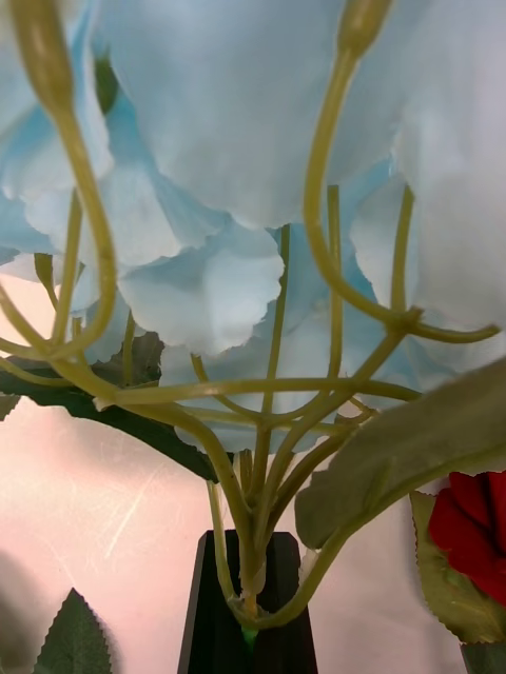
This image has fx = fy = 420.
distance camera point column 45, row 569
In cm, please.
17.0 centimeters

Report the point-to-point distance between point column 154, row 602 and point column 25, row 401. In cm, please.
10.1 centimeters

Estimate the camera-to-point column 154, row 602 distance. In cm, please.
17.4 centimeters

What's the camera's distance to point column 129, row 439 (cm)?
17.0 centimeters

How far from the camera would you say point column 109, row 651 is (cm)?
17.4 centimeters

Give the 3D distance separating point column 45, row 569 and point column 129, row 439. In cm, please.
6.5 centimeters

